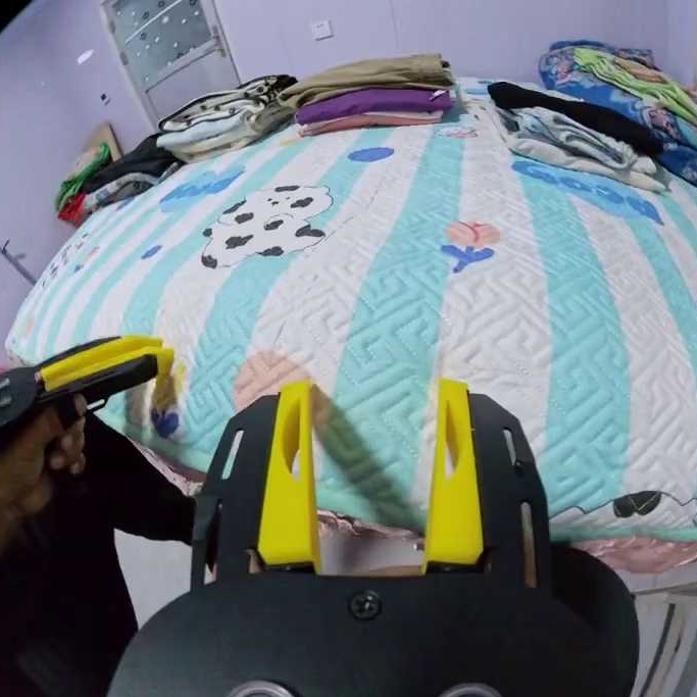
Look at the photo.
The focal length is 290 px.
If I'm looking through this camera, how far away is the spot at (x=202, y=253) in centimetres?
The camera's distance to the spot at (x=202, y=253) comes out to 31.6cm.
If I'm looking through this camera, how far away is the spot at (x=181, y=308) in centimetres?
The camera's distance to the spot at (x=181, y=308) comes out to 26.3cm.
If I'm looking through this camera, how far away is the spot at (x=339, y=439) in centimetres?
The camera's distance to the spot at (x=339, y=439) comes out to 17.4cm.
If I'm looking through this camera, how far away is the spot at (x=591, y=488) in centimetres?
The camera's distance to the spot at (x=591, y=488) comes out to 12.0cm.
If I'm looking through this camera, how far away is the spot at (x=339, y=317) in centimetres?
The camera's distance to the spot at (x=339, y=317) comes out to 20.7cm.
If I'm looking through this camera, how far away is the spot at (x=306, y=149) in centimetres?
The camera's distance to the spot at (x=306, y=149) comes out to 48.3cm.
